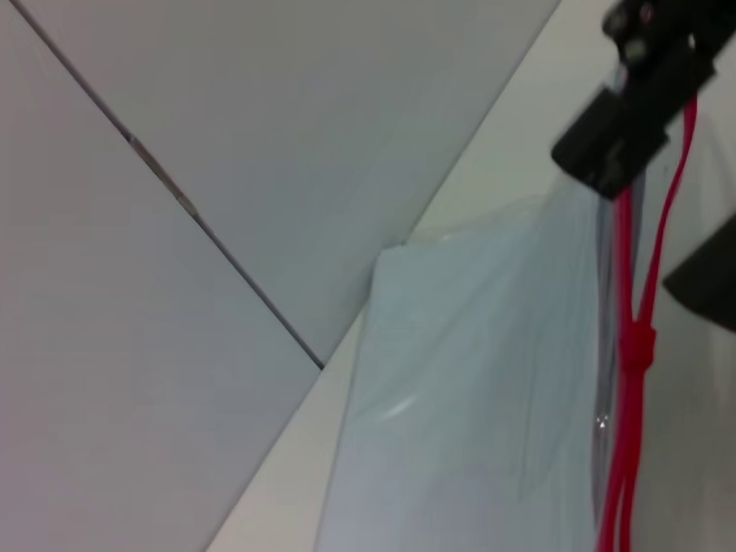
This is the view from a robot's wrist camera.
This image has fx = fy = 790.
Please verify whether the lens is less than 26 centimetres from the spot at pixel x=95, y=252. no
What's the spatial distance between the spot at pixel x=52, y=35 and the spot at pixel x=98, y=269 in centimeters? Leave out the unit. 10.0
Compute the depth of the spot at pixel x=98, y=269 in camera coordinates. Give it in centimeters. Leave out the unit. 35.4
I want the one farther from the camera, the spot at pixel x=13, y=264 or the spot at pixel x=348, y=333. spot at pixel x=348, y=333
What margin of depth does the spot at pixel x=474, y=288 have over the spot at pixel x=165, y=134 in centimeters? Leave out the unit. 6.8
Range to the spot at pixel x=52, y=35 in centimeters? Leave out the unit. 32.9
